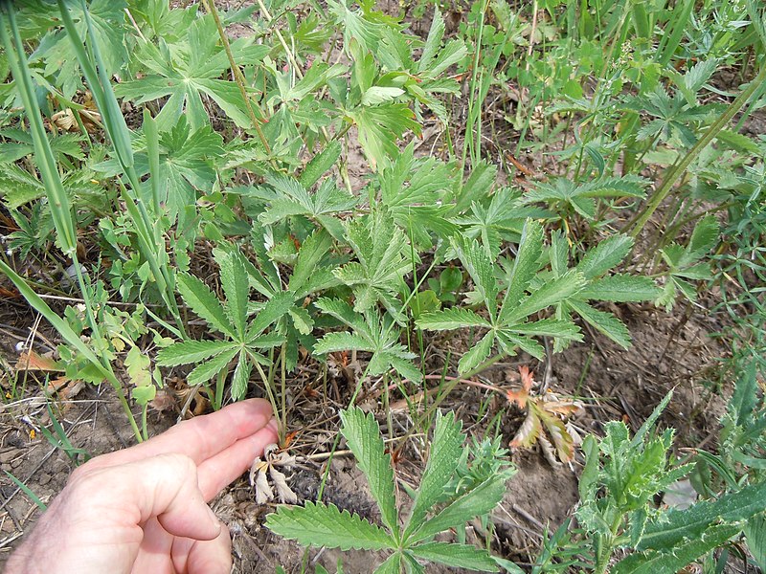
Operator: Compute the depth of the thin green stalk at pixel 283,385 in camera coordinates. [cm] No need to be exact.
Robot: 49
Operator: What is the distance between the palmate leaf at pixel 191,76 and the thin green stalk at pixel 283,385, measured point to point (cm)? No need to be exact.
Robot: 19
Operator: Please tell me the depth of the palmate leaf at pixel 191,76 as seen from the camera. [cm] No need to be exact.
Robot: 47
